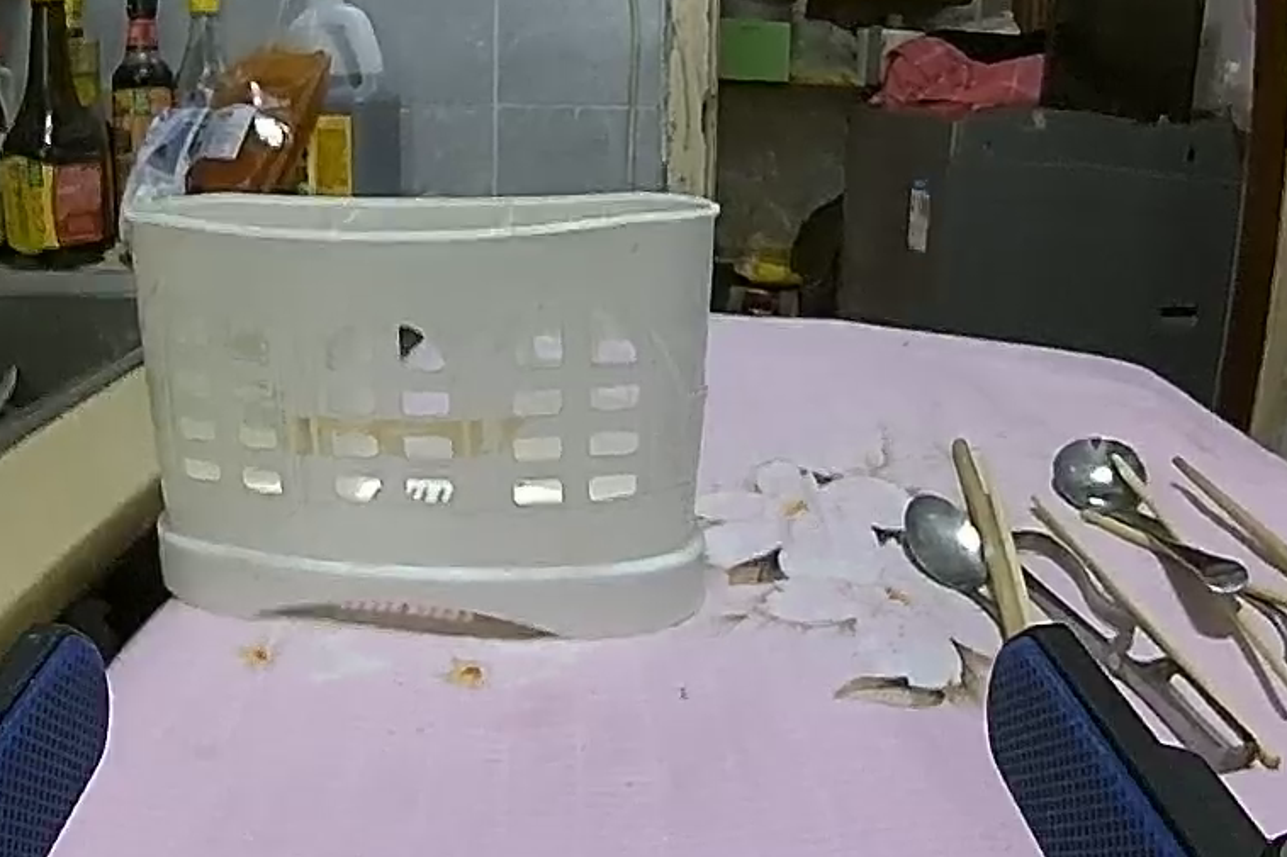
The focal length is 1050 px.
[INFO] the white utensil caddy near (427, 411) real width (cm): 17.8
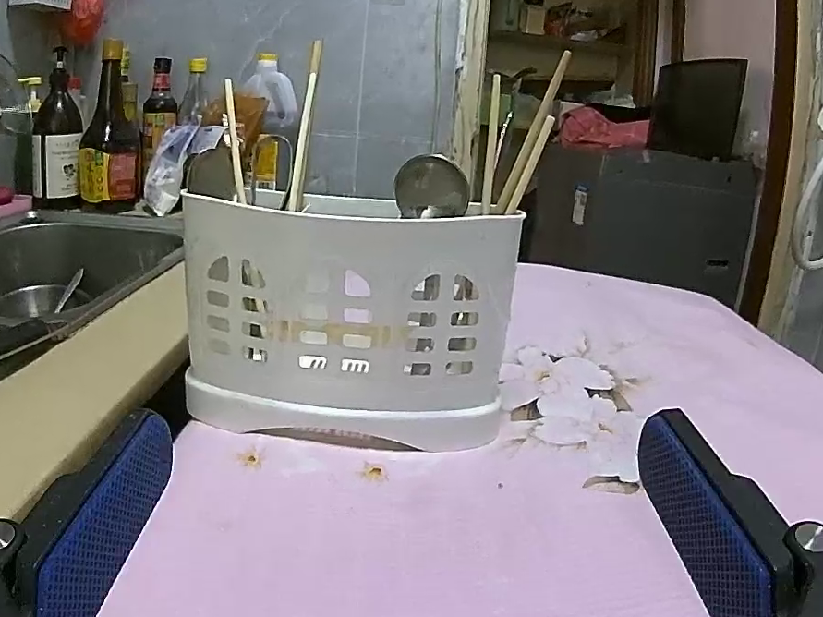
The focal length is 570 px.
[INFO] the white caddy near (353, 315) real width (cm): 17.7
